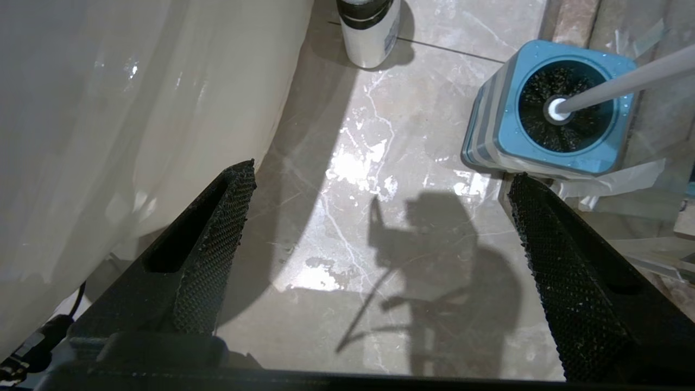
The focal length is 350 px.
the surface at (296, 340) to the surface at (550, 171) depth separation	7in
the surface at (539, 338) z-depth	19in
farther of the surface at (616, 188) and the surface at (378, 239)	the surface at (378, 239)
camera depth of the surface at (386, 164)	19in
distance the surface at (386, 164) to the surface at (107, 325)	17in
